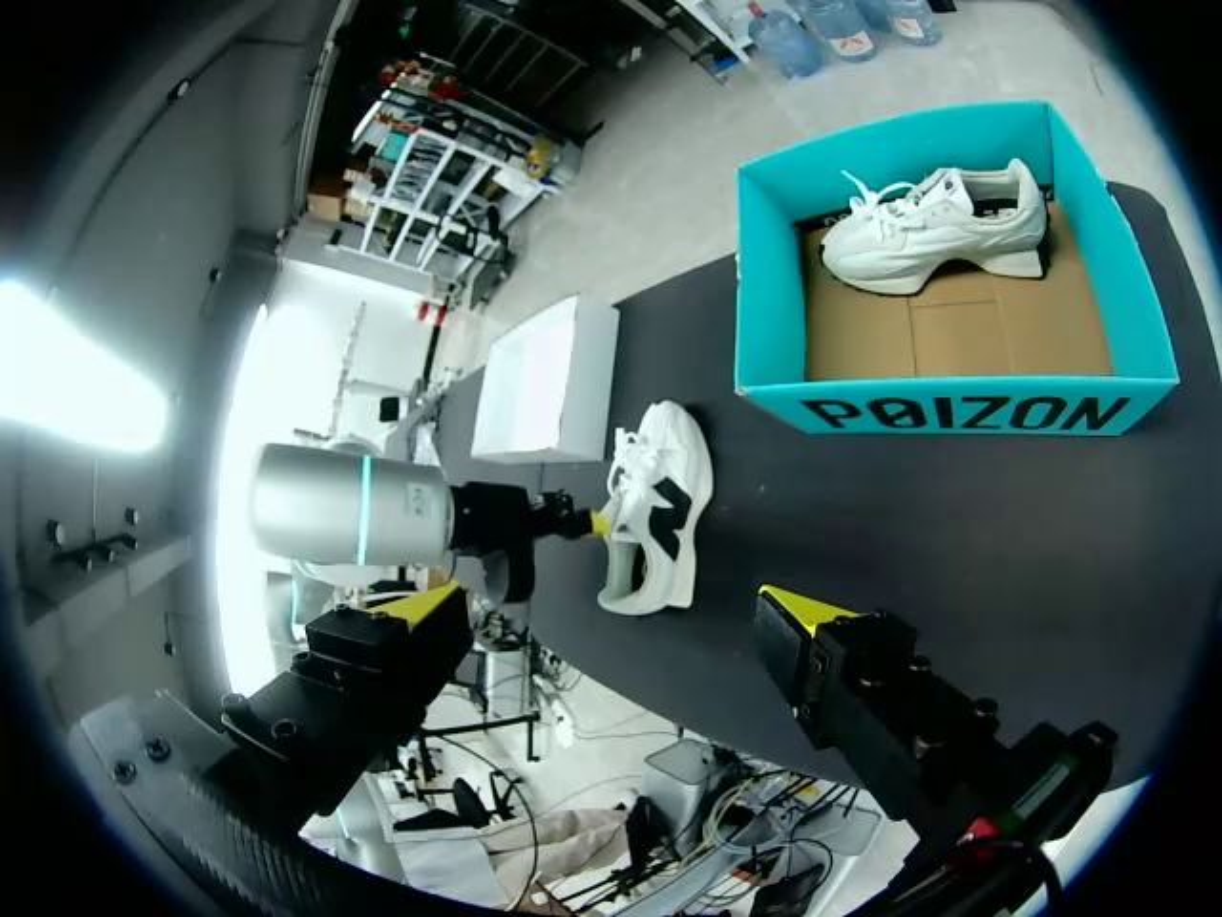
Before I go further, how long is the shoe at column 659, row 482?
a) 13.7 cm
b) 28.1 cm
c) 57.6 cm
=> b) 28.1 cm
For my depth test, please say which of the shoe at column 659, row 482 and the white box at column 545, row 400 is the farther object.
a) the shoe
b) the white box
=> b) the white box
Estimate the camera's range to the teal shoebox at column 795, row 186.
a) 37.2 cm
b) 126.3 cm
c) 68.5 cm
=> a) 37.2 cm
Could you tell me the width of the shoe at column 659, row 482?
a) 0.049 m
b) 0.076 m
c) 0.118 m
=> c) 0.118 m
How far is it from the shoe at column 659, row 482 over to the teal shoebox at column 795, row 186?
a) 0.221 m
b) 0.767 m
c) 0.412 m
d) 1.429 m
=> c) 0.412 m
